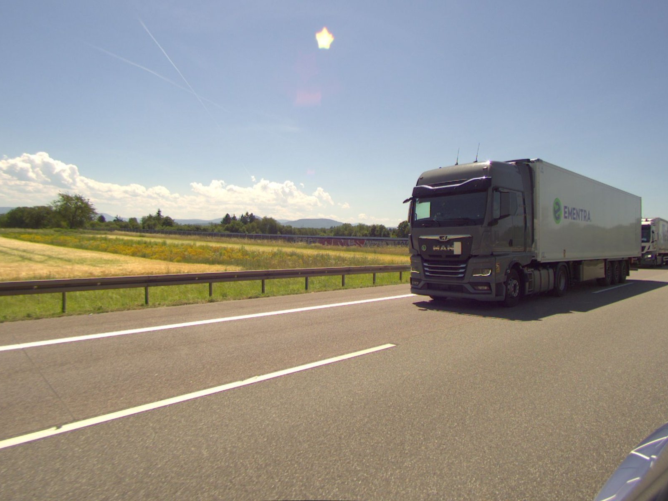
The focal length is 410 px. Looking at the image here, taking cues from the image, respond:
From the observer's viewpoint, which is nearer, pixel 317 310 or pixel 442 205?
pixel 317 310

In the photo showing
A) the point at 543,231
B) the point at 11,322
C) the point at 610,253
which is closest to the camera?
the point at 11,322

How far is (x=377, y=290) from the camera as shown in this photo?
14502 millimetres

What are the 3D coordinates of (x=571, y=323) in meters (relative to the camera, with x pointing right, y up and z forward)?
(4.60, -1.37, 8.32)

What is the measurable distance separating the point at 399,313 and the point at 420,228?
10.6 feet

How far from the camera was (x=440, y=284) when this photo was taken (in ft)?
38.0

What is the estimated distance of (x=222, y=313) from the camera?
9335 mm

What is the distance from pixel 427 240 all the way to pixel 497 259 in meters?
1.96

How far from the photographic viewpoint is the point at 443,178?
38.1 ft

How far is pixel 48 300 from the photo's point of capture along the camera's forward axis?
12.9m

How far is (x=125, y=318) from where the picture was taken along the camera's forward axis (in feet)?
28.4

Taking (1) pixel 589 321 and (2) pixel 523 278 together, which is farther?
(2) pixel 523 278

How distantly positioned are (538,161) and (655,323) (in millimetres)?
5365

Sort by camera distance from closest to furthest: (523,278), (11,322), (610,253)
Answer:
(11,322) → (523,278) → (610,253)

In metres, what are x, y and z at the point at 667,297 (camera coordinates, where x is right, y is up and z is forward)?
(9.78, -1.34, 12.74)

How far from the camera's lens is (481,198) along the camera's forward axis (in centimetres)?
1275

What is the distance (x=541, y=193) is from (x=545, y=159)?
93cm

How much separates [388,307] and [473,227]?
114 inches

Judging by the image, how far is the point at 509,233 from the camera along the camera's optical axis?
1079 centimetres

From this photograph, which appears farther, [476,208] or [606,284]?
[606,284]

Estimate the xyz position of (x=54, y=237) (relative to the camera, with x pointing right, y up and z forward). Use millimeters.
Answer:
(-45998, 2066, 65817)

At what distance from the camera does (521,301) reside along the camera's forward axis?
11.6m

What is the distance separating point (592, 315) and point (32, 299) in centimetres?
1587
